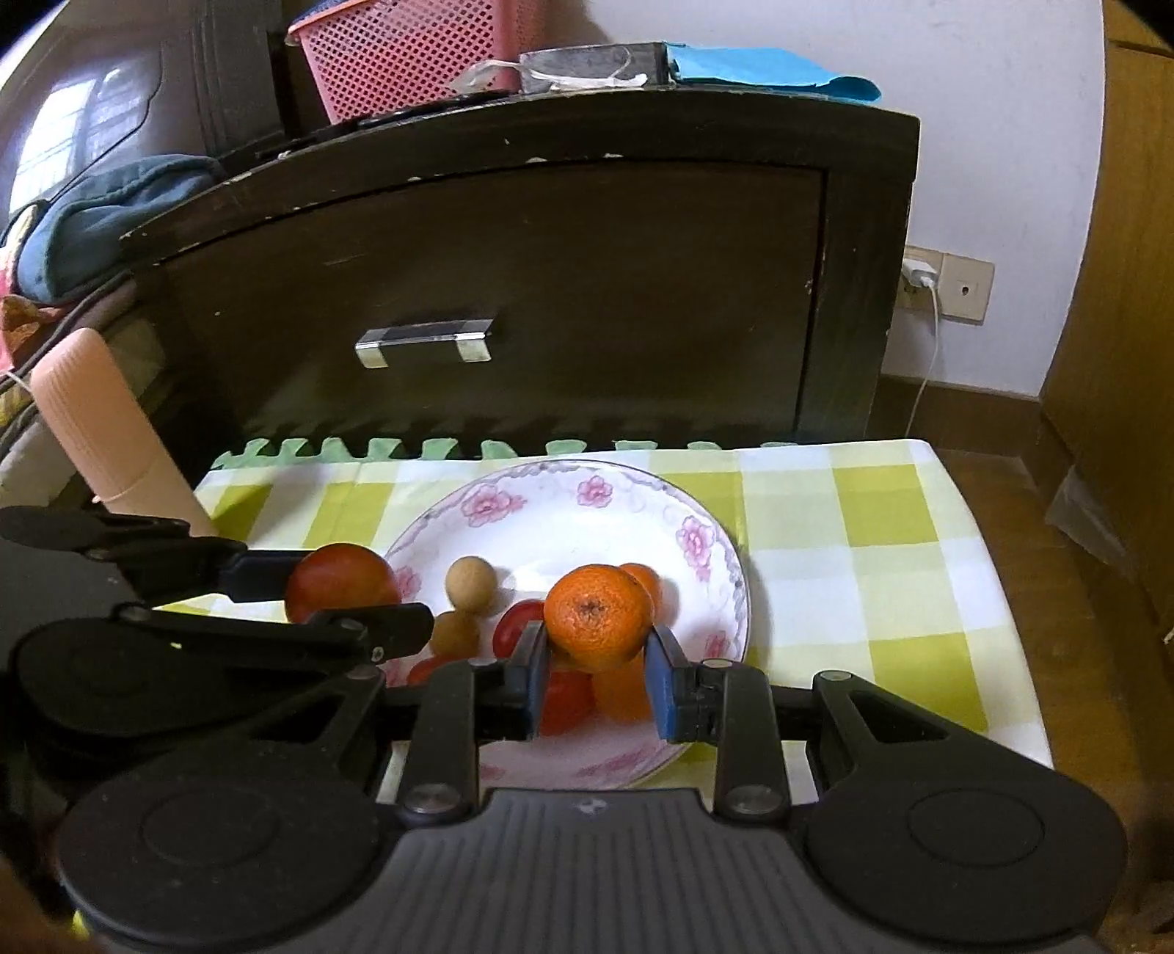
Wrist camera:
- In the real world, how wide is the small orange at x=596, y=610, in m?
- 0.027 meters
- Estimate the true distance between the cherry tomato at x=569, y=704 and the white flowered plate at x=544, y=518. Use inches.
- 4.6 inches
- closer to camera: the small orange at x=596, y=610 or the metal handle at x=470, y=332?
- The small orange
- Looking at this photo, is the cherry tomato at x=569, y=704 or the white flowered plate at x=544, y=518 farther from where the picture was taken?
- The white flowered plate
